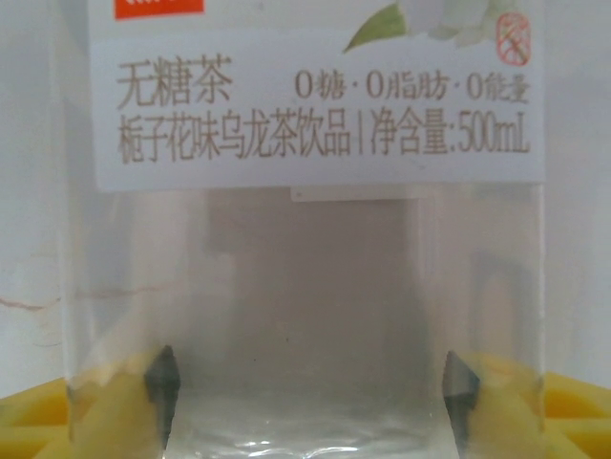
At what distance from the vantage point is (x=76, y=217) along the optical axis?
9.1cm

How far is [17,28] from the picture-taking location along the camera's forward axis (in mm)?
90

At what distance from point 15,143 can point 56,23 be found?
0.102ft

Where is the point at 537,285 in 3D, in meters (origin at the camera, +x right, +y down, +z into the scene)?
(0.058, 0.014, 0.094)

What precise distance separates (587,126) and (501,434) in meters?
0.08

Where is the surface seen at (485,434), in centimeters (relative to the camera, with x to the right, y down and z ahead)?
(3.5, 4.0, 7.3)

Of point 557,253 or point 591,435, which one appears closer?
point 591,435

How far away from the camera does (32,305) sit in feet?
0.30

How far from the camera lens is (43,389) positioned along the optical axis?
0.07 metres

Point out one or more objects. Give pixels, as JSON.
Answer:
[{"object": "clear tea bottle", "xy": [305, 268]}]

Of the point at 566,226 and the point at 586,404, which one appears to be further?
the point at 566,226

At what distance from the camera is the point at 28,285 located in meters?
0.09

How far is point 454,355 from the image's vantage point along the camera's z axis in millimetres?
88

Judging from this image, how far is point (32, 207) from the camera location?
0.09 meters

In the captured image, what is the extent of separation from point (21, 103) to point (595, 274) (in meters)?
0.15

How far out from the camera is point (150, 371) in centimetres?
8.1

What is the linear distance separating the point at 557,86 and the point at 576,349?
0.07 meters
